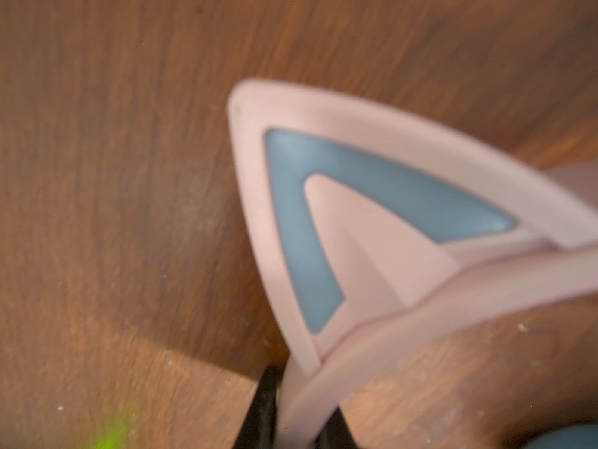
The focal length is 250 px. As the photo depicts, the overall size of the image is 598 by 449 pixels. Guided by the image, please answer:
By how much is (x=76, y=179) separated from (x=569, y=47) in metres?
0.113

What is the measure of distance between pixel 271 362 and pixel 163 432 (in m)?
0.063

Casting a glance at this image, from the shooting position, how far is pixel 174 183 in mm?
63

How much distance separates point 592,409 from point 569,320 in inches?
2.25

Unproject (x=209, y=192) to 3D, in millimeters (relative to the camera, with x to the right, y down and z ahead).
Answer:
(-23, -7, 64)

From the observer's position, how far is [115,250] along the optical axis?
0.069 metres

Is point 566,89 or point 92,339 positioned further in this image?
point 92,339

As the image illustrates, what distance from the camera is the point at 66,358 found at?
0.086 meters

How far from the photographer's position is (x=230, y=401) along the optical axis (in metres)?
0.097

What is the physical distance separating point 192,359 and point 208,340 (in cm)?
1.1

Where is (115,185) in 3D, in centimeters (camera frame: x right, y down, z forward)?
(-4.6, -0.9, 6.2)

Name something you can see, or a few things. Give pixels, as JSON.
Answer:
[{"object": "cat ear", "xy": [329, 217]}, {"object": "pink band", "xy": [446, 303]}]

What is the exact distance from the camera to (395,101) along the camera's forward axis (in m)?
0.057

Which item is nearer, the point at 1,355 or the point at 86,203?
the point at 86,203

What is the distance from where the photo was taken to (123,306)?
0.254ft

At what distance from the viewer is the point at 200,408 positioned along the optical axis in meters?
0.099

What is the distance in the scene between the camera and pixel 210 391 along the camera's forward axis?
0.095m

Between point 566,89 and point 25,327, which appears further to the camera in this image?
point 25,327
